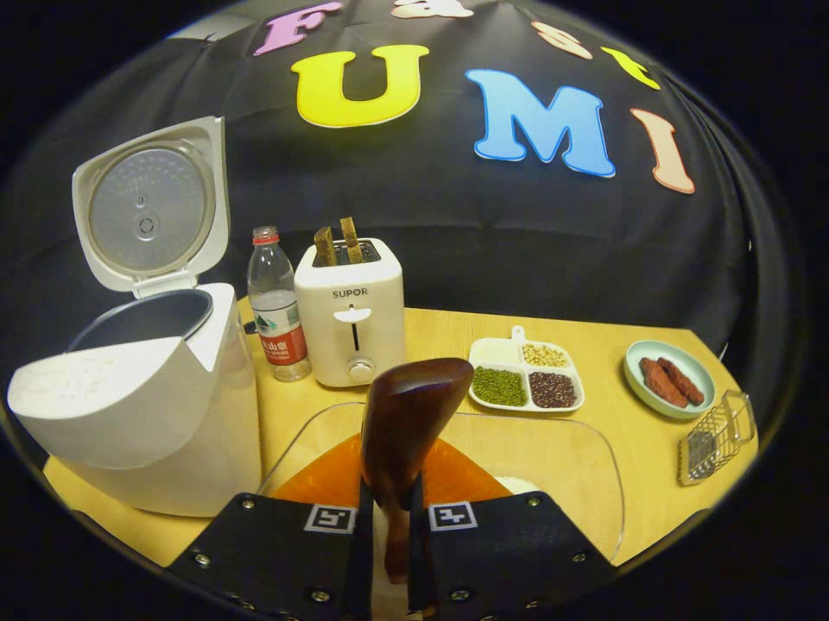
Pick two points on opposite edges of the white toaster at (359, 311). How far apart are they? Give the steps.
Real size ~ 11.4 cm
Opposite edges: (300, 320), (404, 305)
Size in pixels = sqrt((404 - 300)**2 + (320 - 305)**2) = 105 px
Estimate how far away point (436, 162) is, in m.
0.468
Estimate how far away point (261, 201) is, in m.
0.545
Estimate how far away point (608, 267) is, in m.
0.479
